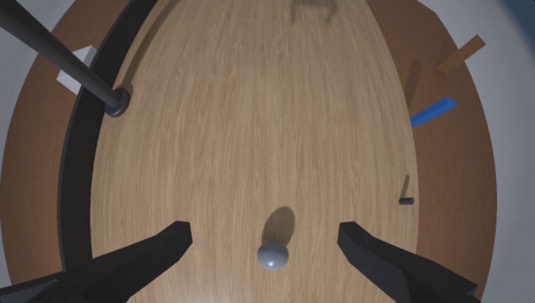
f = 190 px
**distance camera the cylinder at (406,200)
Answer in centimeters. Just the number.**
41.4

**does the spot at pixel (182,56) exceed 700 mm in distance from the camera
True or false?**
False.

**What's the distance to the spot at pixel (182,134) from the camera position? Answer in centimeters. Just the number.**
42.8

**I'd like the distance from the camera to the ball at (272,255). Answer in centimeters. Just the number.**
32.8

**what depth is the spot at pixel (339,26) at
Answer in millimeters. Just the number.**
578

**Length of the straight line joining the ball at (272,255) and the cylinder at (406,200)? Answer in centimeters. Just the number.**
38.6

